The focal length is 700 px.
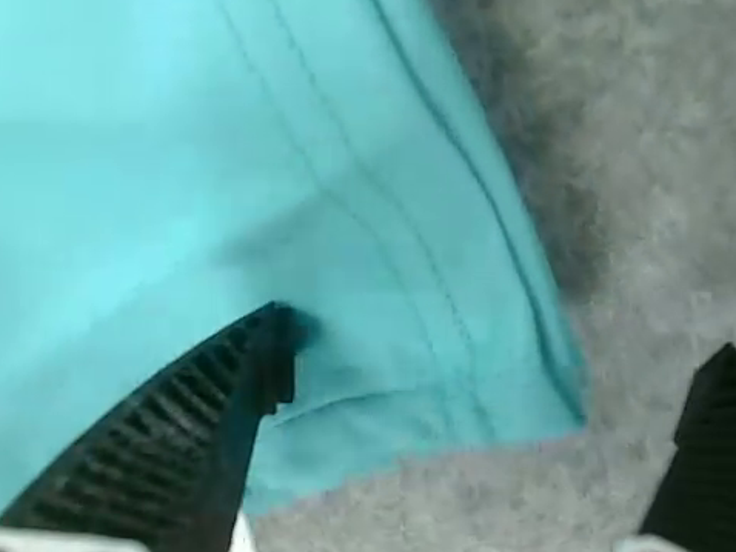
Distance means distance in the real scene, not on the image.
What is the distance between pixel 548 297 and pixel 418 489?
0.189 feet

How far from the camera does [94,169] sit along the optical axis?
118 millimetres

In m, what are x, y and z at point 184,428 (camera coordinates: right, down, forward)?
(-0.026, 0.021, 0.098)

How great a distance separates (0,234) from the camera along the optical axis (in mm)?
123

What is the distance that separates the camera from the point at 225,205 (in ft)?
0.390

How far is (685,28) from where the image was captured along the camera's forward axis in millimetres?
108

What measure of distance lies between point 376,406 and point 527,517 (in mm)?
47

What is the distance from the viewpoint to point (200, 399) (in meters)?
0.104

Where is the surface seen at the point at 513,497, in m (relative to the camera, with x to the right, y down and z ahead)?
(0.031, 0.047, 0.155)

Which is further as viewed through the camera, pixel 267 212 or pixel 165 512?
pixel 267 212

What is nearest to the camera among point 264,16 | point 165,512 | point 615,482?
point 165,512

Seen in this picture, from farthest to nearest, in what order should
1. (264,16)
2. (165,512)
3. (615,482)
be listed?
(615,482), (264,16), (165,512)

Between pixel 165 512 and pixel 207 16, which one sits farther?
pixel 207 16

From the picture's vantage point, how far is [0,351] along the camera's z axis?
5.24 inches

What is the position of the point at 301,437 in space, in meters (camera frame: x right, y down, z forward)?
(-0.013, 0.032, 0.142)

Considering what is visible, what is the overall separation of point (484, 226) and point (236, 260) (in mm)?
43

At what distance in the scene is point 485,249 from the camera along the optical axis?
119mm

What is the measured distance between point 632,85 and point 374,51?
0.136ft

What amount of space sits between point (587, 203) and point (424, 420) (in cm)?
5.1

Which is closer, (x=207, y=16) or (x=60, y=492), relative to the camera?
(x=60, y=492)

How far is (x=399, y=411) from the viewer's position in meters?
0.136

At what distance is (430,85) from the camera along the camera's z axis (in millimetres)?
107

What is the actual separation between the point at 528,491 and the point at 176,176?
0.324 feet
